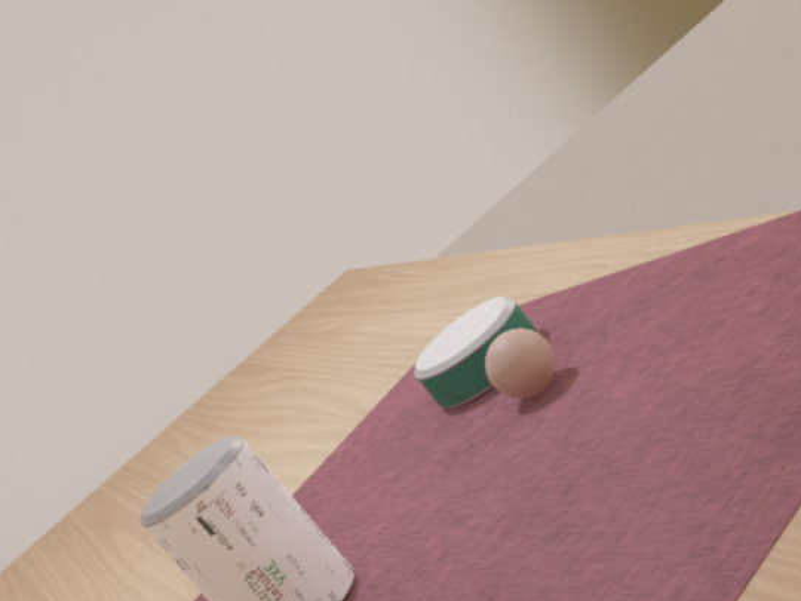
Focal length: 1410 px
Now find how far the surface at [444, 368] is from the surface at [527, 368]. About 0.096 meters.
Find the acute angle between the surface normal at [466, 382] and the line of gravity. About 90°.
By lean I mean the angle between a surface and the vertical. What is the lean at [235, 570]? About 0°.
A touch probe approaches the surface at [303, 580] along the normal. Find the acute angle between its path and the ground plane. About 0°.
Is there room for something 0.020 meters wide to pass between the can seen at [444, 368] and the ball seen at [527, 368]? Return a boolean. True
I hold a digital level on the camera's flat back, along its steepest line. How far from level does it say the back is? About 78°.
